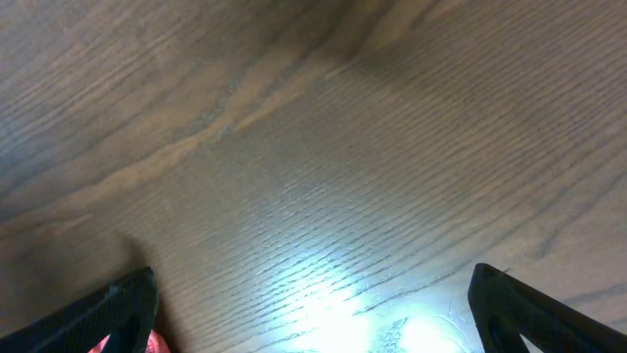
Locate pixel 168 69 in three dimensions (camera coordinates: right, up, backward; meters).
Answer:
(-0.105, 0.079, -0.235)

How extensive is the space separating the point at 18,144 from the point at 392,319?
0.328m

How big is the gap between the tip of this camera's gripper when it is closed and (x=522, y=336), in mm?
54

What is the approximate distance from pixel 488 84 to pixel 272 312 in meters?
0.225

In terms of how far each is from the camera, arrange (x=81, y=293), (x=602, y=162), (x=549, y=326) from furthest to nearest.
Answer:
(x=81, y=293), (x=602, y=162), (x=549, y=326)

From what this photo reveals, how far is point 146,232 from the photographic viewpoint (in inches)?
9.92

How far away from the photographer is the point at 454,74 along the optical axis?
8.32 inches

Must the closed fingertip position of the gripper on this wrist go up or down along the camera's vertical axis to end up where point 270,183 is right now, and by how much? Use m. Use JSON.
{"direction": "up", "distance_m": 0.028}

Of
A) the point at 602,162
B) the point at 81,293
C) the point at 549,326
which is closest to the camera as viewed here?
the point at 549,326

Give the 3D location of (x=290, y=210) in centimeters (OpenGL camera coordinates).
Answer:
(-1.5, -2.6, -23.5)

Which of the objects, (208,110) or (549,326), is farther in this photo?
(208,110)

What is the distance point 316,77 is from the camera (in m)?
0.223

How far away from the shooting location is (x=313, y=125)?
0.744 ft

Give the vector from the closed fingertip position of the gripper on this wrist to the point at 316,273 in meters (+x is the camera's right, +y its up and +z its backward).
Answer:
(0.005, -0.038, -0.143)

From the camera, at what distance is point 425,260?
227mm

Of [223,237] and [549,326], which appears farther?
[223,237]

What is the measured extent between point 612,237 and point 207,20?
0.316m

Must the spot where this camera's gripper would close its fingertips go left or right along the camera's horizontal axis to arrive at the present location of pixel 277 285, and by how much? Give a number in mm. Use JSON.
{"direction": "left", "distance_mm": 25}

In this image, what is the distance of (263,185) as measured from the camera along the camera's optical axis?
236 mm

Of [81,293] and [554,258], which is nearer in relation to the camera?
[554,258]

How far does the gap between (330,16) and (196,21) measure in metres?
0.097

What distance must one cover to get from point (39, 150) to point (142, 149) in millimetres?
91

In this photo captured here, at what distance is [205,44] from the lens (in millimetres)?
230

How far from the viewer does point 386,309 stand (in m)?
0.235

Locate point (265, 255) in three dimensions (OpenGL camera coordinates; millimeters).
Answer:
(-35, -61, -242)

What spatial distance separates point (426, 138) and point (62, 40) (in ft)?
0.932

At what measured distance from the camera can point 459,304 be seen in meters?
0.227
